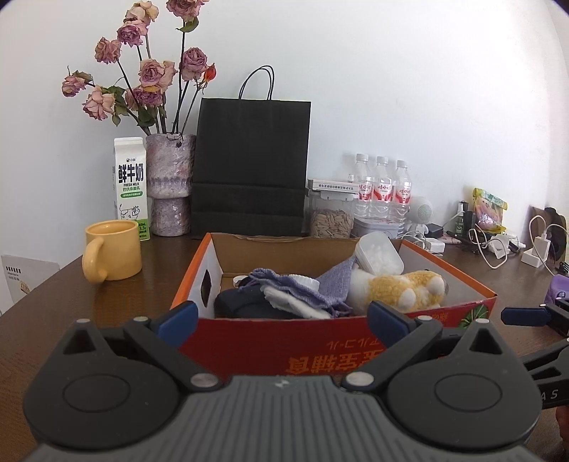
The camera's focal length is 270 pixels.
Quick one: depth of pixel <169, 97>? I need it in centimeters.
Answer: 58.5 cm
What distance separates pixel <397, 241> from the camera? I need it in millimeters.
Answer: 431 mm
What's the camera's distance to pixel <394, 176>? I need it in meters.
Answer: 0.686 m
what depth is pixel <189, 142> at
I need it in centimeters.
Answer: 55.0 cm
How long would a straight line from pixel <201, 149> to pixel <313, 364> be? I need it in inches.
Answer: 19.8 in
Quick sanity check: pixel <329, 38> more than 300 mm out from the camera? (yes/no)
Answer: yes
